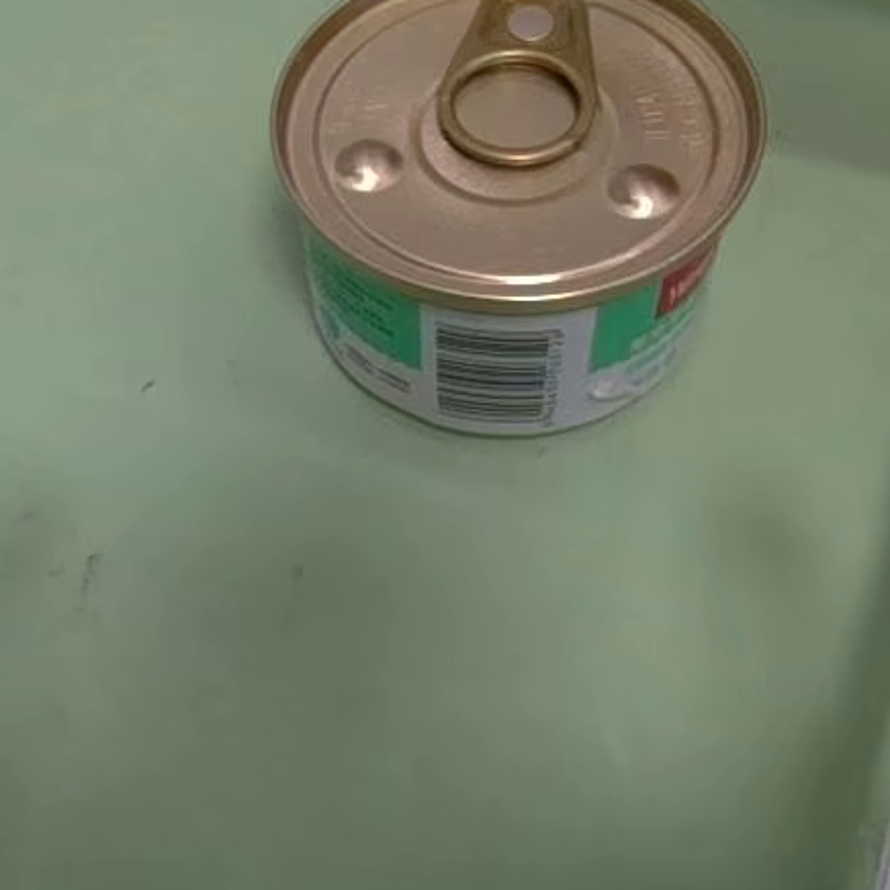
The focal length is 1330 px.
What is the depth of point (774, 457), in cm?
19.4
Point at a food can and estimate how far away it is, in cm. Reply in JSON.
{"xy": [516, 99], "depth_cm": 18.6}
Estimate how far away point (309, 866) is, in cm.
16.9
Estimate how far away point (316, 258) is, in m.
0.185
